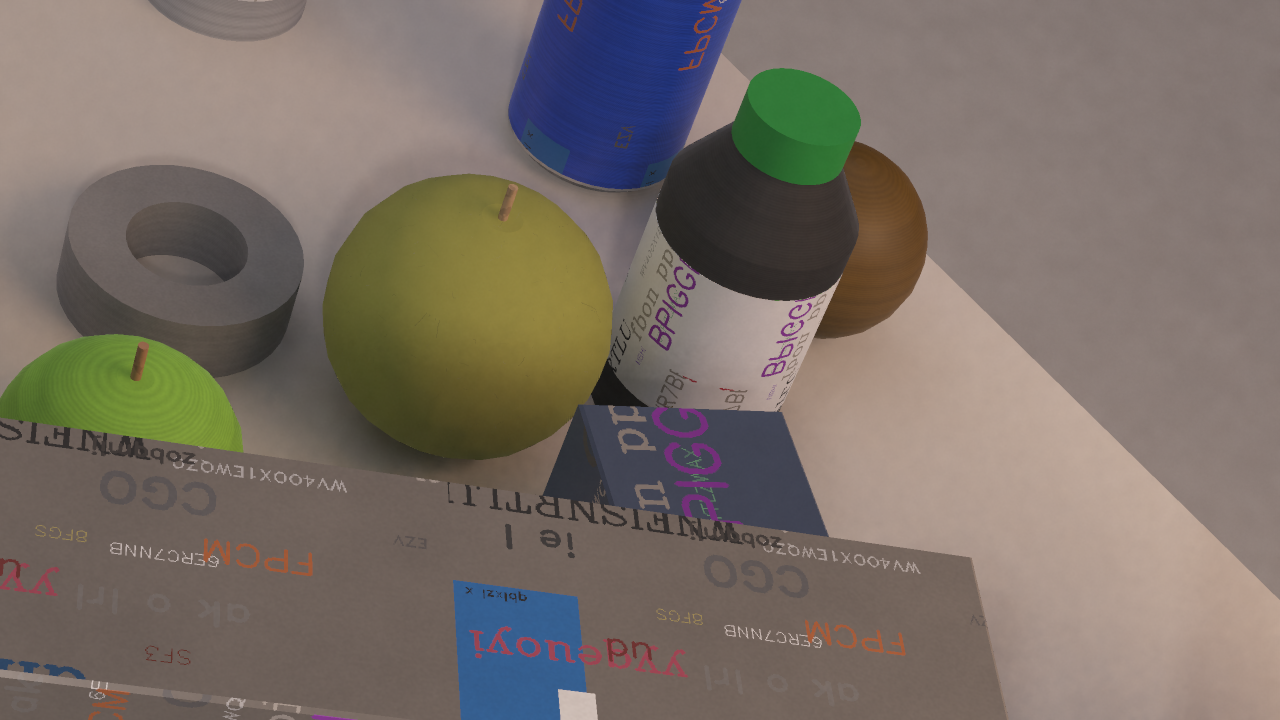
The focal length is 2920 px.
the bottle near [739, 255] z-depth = 0.732m.
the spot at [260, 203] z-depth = 0.777m.
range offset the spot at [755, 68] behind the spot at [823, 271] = 1.294m.
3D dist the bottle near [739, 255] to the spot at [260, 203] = 0.135m.
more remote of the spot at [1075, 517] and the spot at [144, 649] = The spot at [1075, 517].
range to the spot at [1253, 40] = 2.260m.
